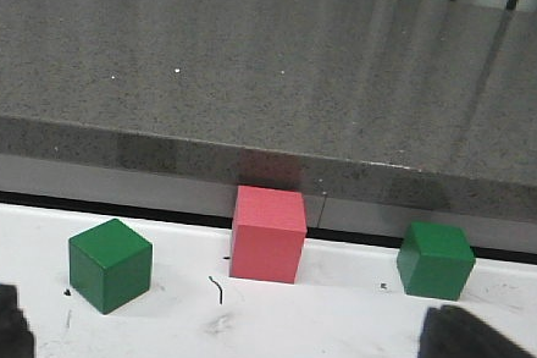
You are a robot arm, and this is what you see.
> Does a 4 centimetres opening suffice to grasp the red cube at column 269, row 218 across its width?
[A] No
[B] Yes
A
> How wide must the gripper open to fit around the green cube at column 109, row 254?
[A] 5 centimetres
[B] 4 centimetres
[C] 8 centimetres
C
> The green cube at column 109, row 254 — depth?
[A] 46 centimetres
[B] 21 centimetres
A
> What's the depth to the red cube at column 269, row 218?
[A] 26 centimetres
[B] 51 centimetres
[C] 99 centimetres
B
